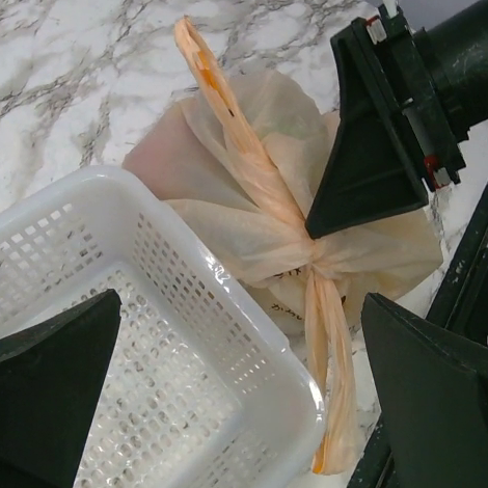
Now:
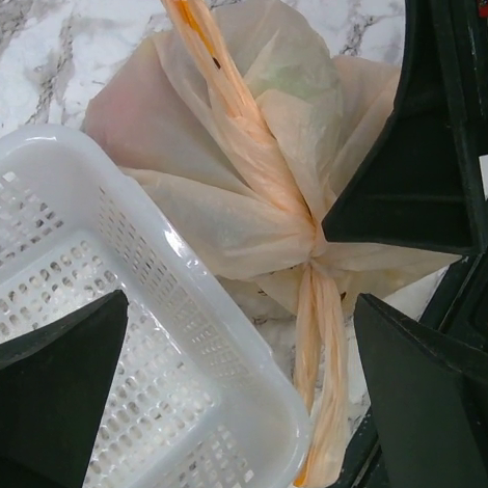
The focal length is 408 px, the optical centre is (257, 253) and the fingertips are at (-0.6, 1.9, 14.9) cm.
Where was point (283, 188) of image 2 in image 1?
[285, 206]
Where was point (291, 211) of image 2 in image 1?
[293, 224]
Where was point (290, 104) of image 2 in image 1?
[287, 142]
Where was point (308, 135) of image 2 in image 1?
[302, 164]
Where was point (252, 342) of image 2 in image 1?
[270, 332]
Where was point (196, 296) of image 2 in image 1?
[222, 296]
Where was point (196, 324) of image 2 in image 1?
[220, 329]
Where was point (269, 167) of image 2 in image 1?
[274, 190]
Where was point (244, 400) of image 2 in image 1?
[264, 395]
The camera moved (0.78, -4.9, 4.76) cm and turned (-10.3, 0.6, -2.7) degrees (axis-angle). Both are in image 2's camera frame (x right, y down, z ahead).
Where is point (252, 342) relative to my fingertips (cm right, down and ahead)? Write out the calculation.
Same point in image 1: (270, 332)
Lens distortion: small
Without the rotation = (270, 332) rotated by (10.3, -0.6, 2.7) degrees = (264, 258)
Shift in y = 258 - 342 = -84 px
Pixels from centre = 258 - 253 = 5 px
Depth = (focal length * move down - pixels from centre * move ahead) / shift = (408 * (-4.9) - 5 * 4.76) / (-84) = (-1999.2 - 23.8) / (-84) = -2023 / (-84) = 24.1 cm
Right of the camera = (x - centre x) * depth / focal length = (252 - 257) * 24.1 / 408 = -0.3 cm
Down from the camera = (y - centre y) * depth / focal length = (342 - 253) * 24.1 / 408 = 5.3 cm
From the fingertips = (right, down, depth) - fingertips = (-0.3, 5.3, 24.1) - (-0.6, 1.9, 14.9) = (0.3, 3.4, 9.2) cm
Between the fingers? no
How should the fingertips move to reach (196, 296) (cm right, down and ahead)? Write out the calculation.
Same point in image 1: (222, 296)
Lens distortion: small
Without the rotation = (222, 296) rotated by (10.3, -0.6, 2.7) degrees = (218, 221)
Shift in y = 221 - 296 = -75 px
Pixels from centre = 221 - 253 = -32 px
Depth = (focal length * move down - pixels from centre * move ahead) / shift = (408 * (-4.9) - (-32) * 4.76) / (-75) = (-1999.2 - (-152.32)) / (-75) = -1846.88 / (-75) = 24.6 cm
Right of the camera = (x - centre x) * depth / focal length = (196 - 257) * 24.6 / 408 = -3.7 cm
Down from the camera = (y - centre y) * depth / focal length = (296 - 253) * 24.6 / 408 = 2.6 cm
From the fingertips = (right, down, depth) - fingertips = (-3.7, 2.6, 24.6) - (-0.6, 1.9, 14.9) = (-3.1, 0.7, 9.7) cm
Between the fingers? no
